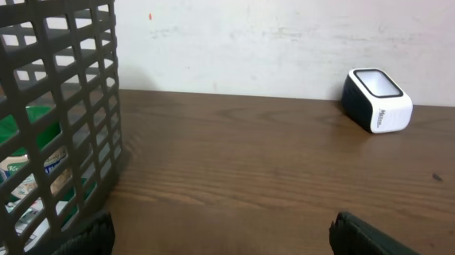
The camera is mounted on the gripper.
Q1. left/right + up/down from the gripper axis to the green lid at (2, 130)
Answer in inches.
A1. Move 8.0 inches left and 1.2 inches down.

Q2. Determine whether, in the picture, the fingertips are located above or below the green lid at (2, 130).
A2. The fingertips appear below the green lid at (2, 130) in the picture.

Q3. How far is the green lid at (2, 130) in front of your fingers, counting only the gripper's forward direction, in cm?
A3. 14.5 centimeters along the approach axis.

